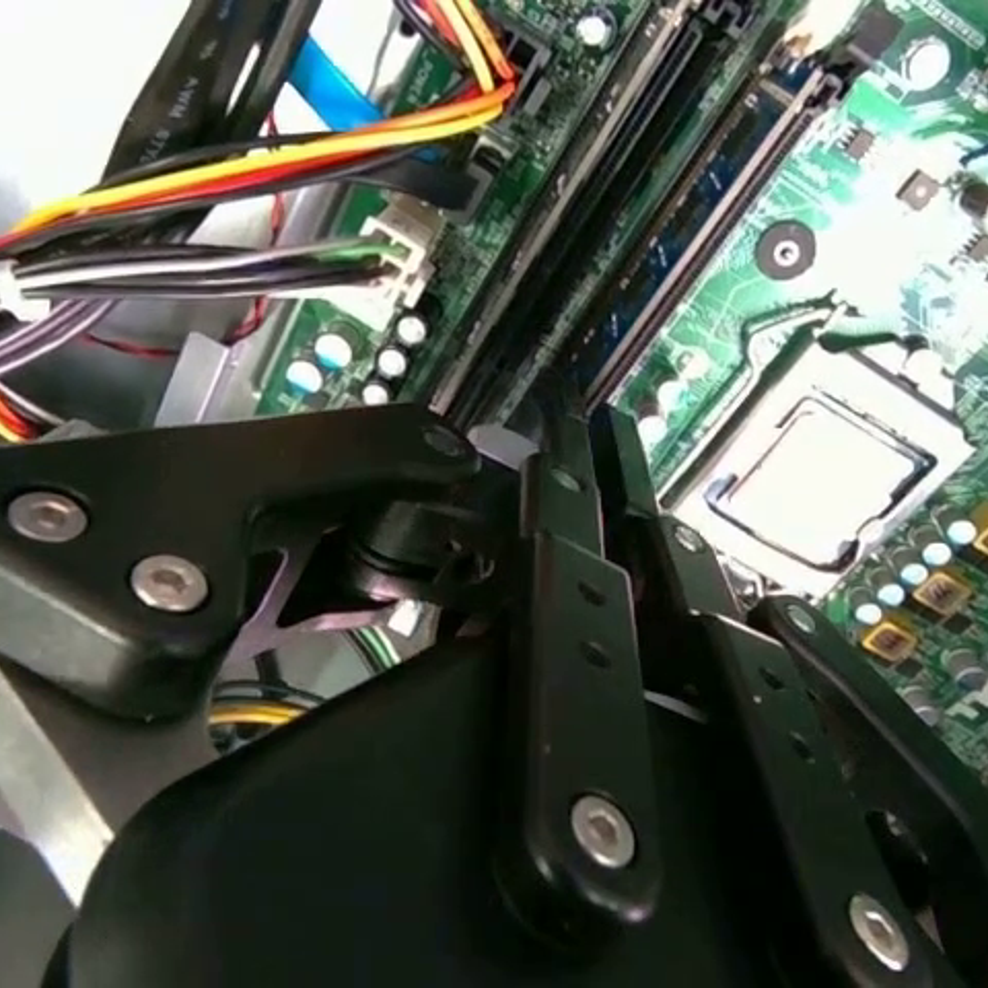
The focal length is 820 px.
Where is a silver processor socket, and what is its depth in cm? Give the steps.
Pixel: (840, 441)
Edges: (731, 556), (925, 351)
Span in pixels = √((925 − 731)² + (556 − 351)²) = 282 px
Real span ≈ 6.2 cm
Depth = focal length × real span ÷ span in pixels = 820 × 6.2 ÷ 282 = 18.0 cm
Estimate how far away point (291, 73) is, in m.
0.119
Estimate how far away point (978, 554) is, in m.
0.194
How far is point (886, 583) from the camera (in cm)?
19.5
